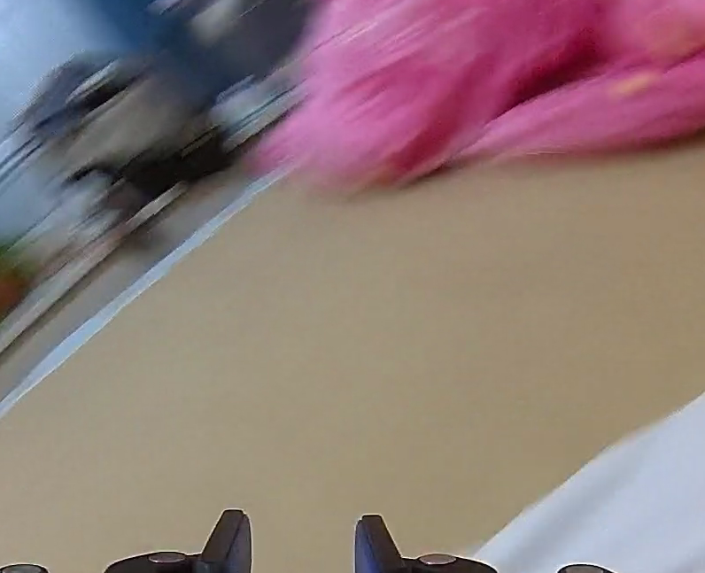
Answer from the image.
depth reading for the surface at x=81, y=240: 1.981 m
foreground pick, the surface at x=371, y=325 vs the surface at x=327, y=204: The surface at x=371, y=325
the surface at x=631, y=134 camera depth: 0.671 m
